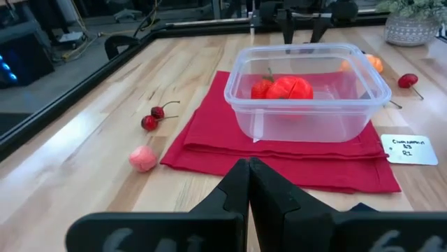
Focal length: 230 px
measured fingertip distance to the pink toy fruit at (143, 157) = 0.190 m
